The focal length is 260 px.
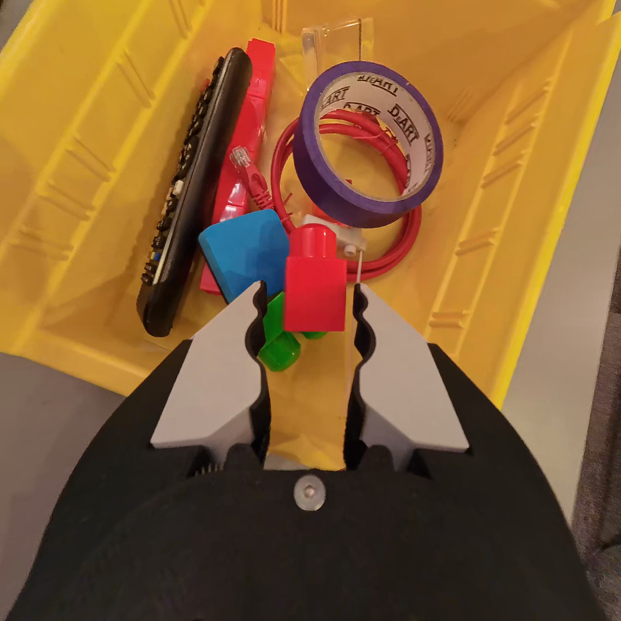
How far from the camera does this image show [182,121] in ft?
0.56

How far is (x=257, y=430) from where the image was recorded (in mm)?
74

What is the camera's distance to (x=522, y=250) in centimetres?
11.8

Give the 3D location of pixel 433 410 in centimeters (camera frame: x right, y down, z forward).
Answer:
(3.2, 2.6, 7.0)

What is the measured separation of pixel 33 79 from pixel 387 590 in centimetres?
17.9

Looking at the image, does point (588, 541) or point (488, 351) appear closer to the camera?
point (488, 351)

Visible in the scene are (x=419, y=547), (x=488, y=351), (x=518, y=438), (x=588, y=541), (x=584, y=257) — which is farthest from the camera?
(x=588, y=541)

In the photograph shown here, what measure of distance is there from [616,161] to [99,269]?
0.42 m

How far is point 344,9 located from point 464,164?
0.442 feet

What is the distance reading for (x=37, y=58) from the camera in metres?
0.10

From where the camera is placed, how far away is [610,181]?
237 mm

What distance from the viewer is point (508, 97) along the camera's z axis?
177mm

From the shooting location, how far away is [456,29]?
0.560 feet

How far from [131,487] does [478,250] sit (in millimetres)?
172

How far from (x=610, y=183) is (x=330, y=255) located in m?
0.29

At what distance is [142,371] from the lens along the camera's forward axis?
5.38 inches

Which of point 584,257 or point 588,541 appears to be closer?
point 584,257

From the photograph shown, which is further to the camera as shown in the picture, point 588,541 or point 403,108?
point 588,541

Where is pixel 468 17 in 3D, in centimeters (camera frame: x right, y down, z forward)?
(9.7, -18.0, 16.3)

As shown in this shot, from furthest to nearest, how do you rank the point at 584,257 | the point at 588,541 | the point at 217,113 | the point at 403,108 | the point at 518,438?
the point at 588,541, the point at 584,257, the point at 403,108, the point at 217,113, the point at 518,438

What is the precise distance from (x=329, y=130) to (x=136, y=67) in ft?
0.37

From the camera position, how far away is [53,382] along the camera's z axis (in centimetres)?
17.6

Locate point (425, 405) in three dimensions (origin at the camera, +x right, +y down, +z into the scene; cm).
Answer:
(3.1, 2.5, 7.1)
